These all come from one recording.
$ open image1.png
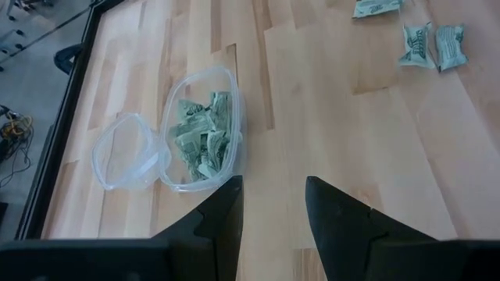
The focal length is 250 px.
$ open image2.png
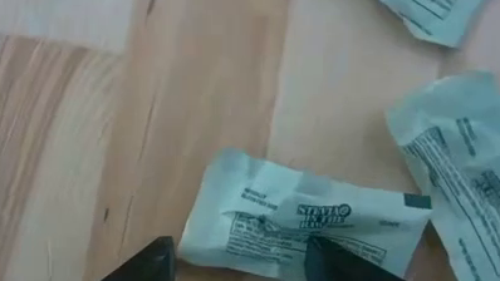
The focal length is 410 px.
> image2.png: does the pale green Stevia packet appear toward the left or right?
right
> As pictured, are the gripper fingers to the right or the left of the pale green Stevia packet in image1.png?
left
